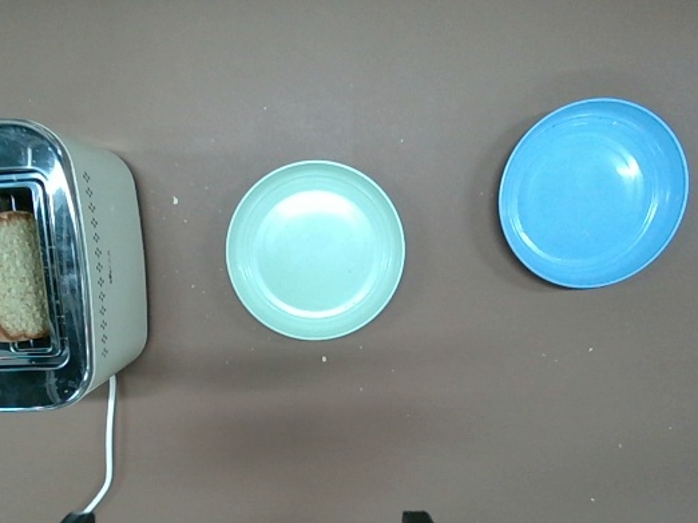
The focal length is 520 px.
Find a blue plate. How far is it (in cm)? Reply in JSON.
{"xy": [595, 179], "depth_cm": 55.9}
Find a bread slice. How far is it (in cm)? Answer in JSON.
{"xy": [4, 277], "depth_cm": 41.2}
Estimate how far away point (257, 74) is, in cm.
56.7
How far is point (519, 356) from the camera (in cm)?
61.1
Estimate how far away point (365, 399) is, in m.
0.630
